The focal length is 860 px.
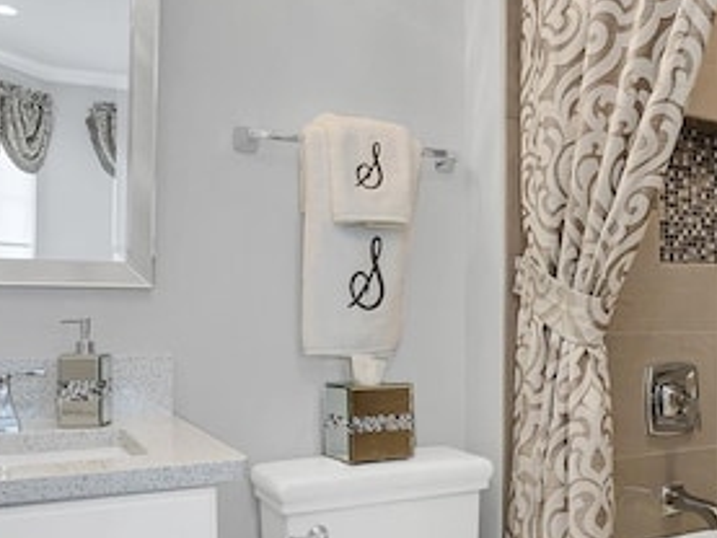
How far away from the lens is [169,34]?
6.30 ft

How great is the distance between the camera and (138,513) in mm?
1288

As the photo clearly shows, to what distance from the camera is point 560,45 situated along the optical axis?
182cm

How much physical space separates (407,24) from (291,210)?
0.56 meters

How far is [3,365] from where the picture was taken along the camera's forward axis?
1769 mm

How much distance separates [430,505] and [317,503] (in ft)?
0.86

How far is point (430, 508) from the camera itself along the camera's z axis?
6.04 ft

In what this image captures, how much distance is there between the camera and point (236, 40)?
6.50 ft

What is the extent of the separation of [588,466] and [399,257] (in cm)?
65

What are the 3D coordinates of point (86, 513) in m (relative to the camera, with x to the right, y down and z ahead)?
(-0.38, 0.35, 1.26)

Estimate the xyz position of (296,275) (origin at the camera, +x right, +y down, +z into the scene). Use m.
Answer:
(-0.14, 0.02, 2.00)

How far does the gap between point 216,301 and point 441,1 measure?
37.1 inches

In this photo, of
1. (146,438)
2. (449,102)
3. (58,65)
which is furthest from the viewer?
(449,102)

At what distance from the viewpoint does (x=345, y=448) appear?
6.16 feet

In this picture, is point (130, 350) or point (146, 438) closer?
point (146, 438)

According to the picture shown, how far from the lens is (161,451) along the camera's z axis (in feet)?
4.65

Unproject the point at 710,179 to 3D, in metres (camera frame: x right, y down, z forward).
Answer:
(1.04, -0.26, 2.45)

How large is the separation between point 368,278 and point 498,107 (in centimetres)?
52

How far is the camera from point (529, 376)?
6.10ft

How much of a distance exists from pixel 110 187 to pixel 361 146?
1.76ft

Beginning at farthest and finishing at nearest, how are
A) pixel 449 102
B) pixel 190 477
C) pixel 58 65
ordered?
1. pixel 449 102
2. pixel 58 65
3. pixel 190 477

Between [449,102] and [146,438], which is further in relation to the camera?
[449,102]

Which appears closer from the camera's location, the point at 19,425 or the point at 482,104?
the point at 19,425
